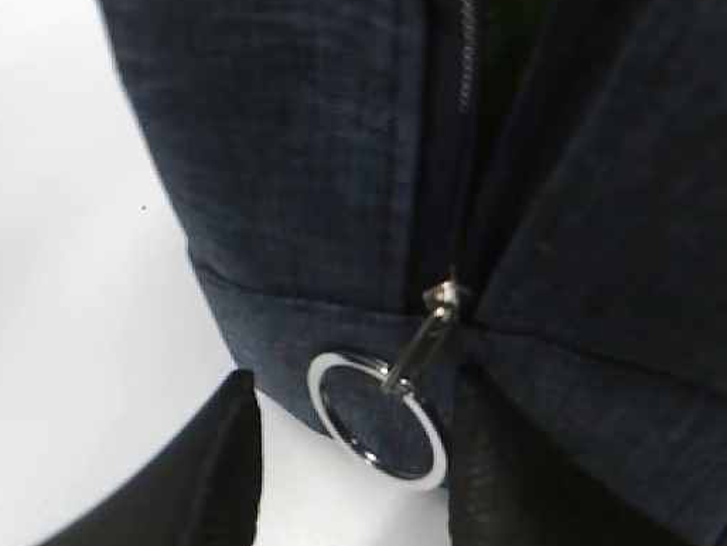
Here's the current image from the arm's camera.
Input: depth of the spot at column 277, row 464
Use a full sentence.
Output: From the look of it, the spot at column 277, row 464 is 7.5 in from the camera.
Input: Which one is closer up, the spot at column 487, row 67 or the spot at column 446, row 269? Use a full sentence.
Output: The spot at column 487, row 67 and the spot at column 446, row 269 differ in depth, and the closer of them is the spot at column 487, row 67.
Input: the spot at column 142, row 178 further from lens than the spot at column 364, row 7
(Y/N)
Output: Y
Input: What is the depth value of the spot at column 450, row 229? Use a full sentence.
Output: In this image, the depth of the spot at column 450, row 229 is roughly 3.3 in.
